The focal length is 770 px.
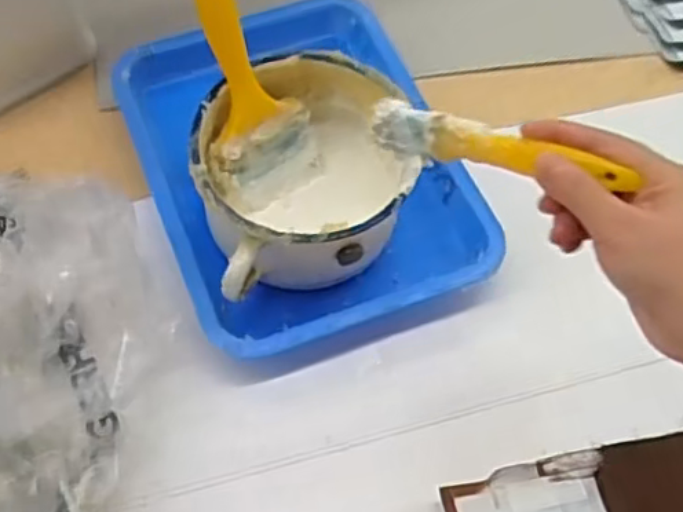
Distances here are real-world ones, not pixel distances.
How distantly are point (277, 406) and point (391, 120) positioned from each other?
0.647 ft

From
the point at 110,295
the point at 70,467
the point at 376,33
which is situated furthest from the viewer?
the point at 376,33

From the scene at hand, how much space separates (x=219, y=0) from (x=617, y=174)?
25.9 cm

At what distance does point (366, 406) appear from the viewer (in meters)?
0.510

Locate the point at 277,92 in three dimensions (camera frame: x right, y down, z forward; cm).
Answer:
(-4.5, -11.4, 54.0)

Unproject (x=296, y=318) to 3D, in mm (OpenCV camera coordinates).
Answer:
(-32, 44, 533)

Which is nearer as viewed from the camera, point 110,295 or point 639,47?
point 110,295

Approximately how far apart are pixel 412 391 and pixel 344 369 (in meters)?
0.047

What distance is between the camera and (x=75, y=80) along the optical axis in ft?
2.012

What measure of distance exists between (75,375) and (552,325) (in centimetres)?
32.2

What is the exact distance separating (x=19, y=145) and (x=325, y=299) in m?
0.267

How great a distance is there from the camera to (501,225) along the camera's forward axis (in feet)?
1.839

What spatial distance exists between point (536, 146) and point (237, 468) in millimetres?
264

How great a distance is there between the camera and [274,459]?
19.34 inches

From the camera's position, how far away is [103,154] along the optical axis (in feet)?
1.887

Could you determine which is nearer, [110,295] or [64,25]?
[110,295]

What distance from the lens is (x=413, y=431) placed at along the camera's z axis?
51.0cm

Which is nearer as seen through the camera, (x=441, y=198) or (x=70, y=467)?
(x=70, y=467)

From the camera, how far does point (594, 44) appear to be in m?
0.718

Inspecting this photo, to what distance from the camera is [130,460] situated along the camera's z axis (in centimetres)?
46.3

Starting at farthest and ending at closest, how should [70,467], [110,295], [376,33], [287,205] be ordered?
[376,33] > [287,205] > [110,295] > [70,467]

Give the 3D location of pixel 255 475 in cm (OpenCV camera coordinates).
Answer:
(-5.5, 14.0, 48.5)

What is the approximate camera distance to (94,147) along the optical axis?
1.893ft
